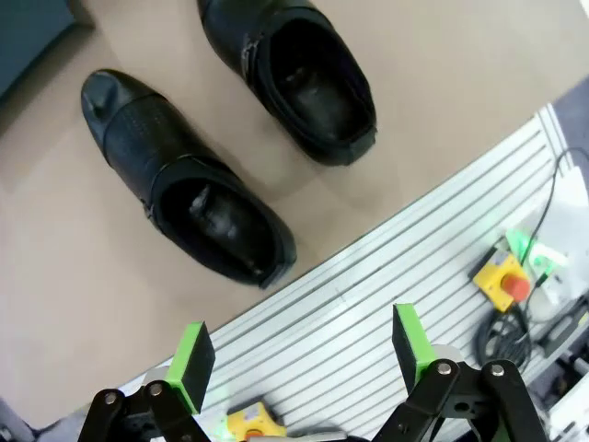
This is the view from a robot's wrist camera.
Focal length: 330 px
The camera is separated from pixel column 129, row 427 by 0.09 m.
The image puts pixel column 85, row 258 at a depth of 0.33 m.
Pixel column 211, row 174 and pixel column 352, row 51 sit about 0.20 m from each other.
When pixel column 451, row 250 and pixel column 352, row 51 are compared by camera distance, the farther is pixel column 451, row 250.
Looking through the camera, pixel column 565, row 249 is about 0.43 m away.
